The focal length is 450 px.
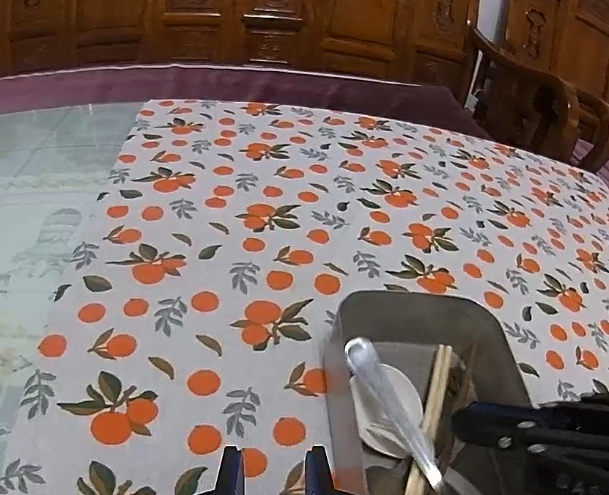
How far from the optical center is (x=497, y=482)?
0.252 metres

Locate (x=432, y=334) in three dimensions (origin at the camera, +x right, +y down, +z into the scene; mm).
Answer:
(97, 63, 325)

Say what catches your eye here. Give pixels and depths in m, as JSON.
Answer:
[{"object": "bench cloth", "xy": [277, 180], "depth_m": 0.492}]

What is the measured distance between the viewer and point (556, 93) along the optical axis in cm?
80.8

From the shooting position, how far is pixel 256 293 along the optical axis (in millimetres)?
353

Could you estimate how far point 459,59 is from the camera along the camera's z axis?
1253 millimetres

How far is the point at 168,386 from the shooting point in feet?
0.906

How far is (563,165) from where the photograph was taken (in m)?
0.752

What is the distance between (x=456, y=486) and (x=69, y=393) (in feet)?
0.834

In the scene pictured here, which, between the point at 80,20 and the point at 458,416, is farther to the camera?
the point at 80,20

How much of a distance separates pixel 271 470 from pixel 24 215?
14.01 inches

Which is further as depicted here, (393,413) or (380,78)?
(380,78)

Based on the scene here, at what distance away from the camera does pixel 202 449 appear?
0.805ft

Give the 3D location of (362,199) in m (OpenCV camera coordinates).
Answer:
(0.063, -0.054, 0.491)

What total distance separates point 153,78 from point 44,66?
1.364 feet

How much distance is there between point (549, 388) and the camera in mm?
328

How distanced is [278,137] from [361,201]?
164 mm

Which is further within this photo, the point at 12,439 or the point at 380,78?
the point at 380,78
